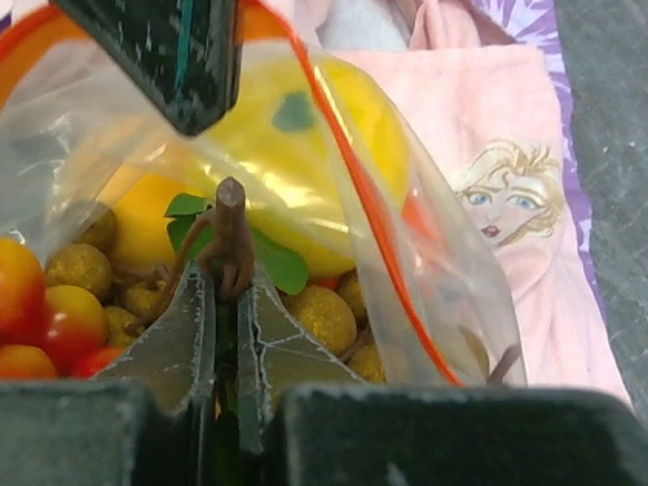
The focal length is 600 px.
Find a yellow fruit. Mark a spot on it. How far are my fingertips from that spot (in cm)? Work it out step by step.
Where the fingertips would meet: at (229, 267), depth: about 14.9 cm
Yellow fruit: at (318, 306), depth: about 18.3 cm
Forward = object depth - fingertip depth = 18.3 - 14.9 = 3.4 cm
Right of the fingertips: about 2.6 cm
Down from the fingertips: about 1.6 cm
Distance = sqrt(forward^2 + right^2 + down^2) = sqrt(3.4^2 + 2.6^2 + 1.6^2) = 4.6 cm
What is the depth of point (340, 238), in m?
0.184
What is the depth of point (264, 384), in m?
0.075
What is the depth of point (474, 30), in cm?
39.1
